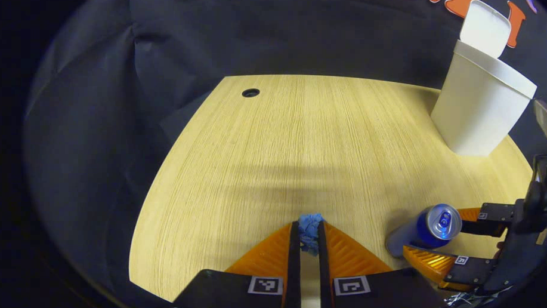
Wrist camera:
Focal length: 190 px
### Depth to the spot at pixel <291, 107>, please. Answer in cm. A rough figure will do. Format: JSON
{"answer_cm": 41}

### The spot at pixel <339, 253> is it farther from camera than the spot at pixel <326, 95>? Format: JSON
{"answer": false}

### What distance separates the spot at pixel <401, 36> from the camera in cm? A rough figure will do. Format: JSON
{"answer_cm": 36}

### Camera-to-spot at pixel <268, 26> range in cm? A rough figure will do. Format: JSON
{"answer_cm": 41}

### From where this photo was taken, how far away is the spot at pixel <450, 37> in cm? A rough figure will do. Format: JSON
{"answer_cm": 29}

